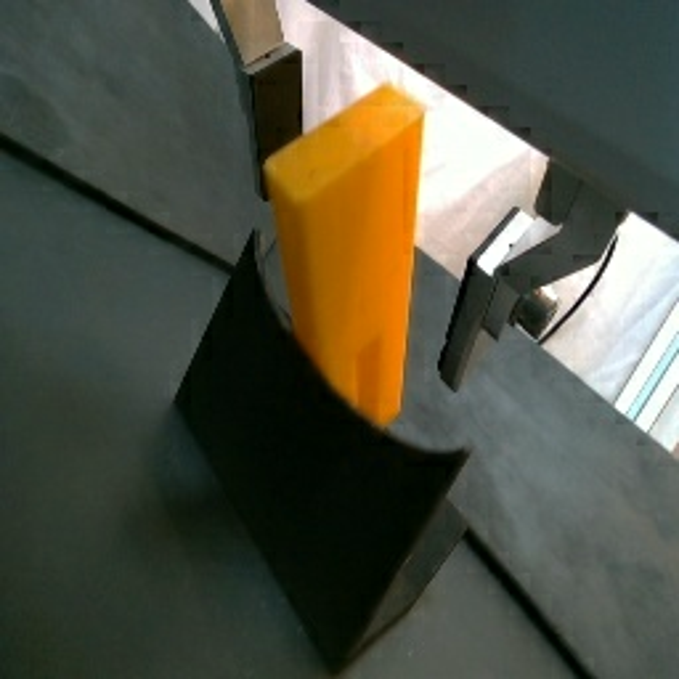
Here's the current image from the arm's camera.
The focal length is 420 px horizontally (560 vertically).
Prompt: The surface at (415, 383) further away than the surface at (388, 232)?
Response: Yes

Prompt: I want to know how far the surface at (120, 110) is from the camera. Use a full sentence.
Response: From the lens, the surface at (120, 110) is about 0.361 metres away.

Prompt: Figure out whether the surface at (396, 367) or the surface at (383, 473) is nearer the camera. Use a full sentence.
Response: For the surface at (383, 473) versus the surface at (396, 367), closer to the camera is the surface at (383, 473).

Prompt: what is distance of the surface at (558, 465) to the camera
Use a full sentence.
Response: The z-distance from the camera to the surface at (558, 465) is 0.372 metres.

Prompt: Between the surface at (489, 192) and the surface at (396, 367), what's the distance? Use a full sentence.
Response: In the real scene, the surface at (489, 192) and the surface at (396, 367) are separated by 0.467 metres, point to point.

Prompt: Where along the depth axis is the surface at (489, 192), counting from the camera? Use a full sentence.
Response: From the viewpoint of this photo, the surface at (489, 192) is 0.601 metres away.

